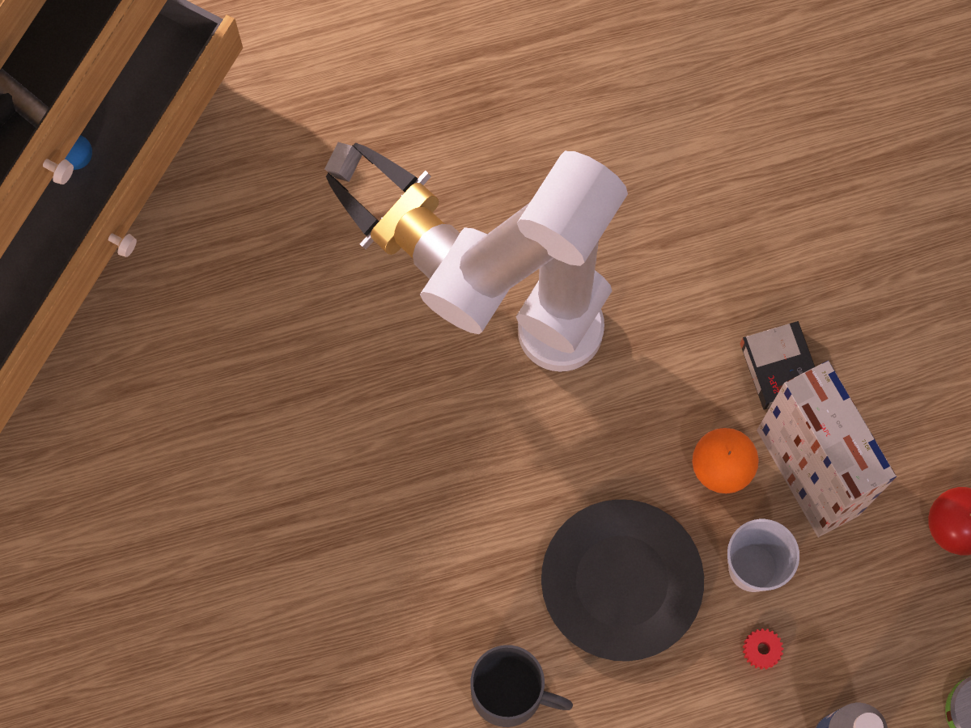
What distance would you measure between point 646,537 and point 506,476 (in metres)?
0.18

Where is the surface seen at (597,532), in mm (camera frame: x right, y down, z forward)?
(134, 201, 2358)

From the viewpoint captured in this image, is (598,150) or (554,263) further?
(598,150)

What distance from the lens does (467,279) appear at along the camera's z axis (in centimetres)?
212.2

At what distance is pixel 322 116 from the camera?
8.225 feet

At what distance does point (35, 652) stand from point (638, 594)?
71.4 cm

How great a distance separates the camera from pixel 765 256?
8.068ft

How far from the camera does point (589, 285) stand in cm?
220.1

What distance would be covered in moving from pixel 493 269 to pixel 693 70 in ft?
1.89

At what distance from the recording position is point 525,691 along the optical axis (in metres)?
2.31

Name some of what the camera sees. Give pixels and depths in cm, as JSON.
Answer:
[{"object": "mug", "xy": [510, 687], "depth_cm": 231.3}, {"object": "box", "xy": [776, 359], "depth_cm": 239.4}]

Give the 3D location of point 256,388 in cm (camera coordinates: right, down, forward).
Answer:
(-27.9, 3.0, 241.2)

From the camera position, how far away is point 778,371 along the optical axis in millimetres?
2390

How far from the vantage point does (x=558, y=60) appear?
8.295 feet

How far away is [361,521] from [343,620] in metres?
0.12

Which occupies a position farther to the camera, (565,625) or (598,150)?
(598,150)

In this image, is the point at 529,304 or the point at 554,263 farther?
the point at 529,304

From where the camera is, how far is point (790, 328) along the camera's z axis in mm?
2404
